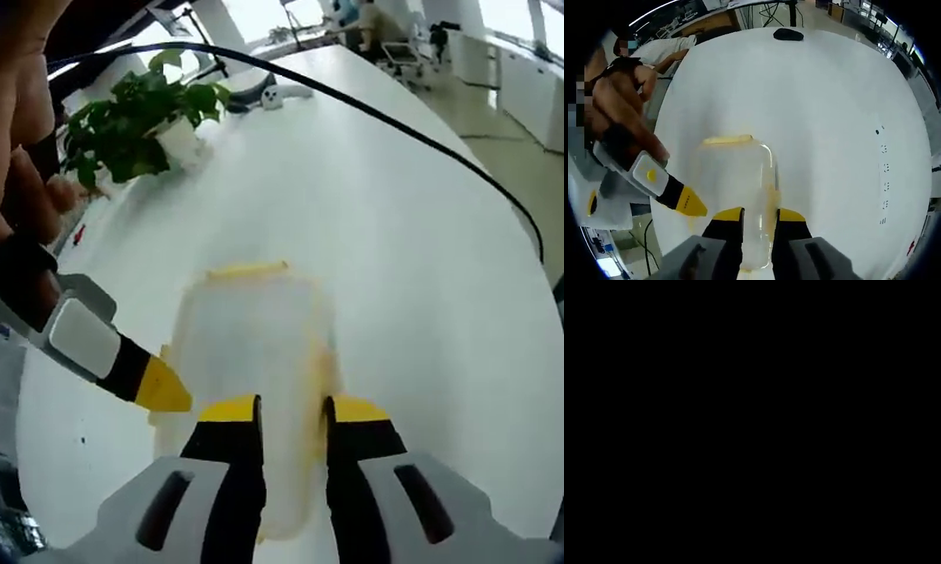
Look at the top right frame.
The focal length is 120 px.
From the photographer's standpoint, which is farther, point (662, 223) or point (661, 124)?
point (661, 124)

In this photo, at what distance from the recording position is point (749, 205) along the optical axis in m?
0.194

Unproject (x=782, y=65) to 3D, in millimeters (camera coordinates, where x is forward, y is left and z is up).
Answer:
(246, -66, 205)

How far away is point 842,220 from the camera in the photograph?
156mm

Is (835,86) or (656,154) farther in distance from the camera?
(835,86)

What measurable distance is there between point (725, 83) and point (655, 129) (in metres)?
0.249

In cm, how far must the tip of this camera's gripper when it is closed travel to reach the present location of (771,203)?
7.2

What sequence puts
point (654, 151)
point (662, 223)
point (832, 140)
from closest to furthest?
1. point (654, 151)
2. point (832, 140)
3. point (662, 223)

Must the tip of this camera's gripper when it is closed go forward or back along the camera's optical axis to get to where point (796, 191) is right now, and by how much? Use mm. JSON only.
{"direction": "forward", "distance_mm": 58}

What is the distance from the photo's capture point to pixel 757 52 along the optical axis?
0.272m

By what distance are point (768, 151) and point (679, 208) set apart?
0.523ft

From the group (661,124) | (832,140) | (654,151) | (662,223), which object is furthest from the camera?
(661,124)

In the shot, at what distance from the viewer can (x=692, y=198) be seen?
0.321 ft

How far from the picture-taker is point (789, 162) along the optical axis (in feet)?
0.648

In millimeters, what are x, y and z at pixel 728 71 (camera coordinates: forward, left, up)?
(269, 70, 203)

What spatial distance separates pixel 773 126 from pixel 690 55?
480 millimetres

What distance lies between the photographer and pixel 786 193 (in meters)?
0.188

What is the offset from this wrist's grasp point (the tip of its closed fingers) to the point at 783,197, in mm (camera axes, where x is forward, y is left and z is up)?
(60, -36, -23)

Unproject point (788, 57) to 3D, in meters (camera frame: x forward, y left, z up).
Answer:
(0.251, -0.088, 0.243)

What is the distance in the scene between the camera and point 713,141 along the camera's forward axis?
0.229 meters

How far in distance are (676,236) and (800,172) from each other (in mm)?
326

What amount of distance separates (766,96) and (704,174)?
0.196m

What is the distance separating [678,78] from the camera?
12.26 inches

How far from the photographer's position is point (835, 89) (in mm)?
211

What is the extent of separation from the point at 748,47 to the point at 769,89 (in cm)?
20.7

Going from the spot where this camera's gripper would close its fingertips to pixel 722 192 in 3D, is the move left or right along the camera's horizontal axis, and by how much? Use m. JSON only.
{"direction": "left", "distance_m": 0.070}

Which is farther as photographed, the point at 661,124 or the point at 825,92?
the point at 661,124
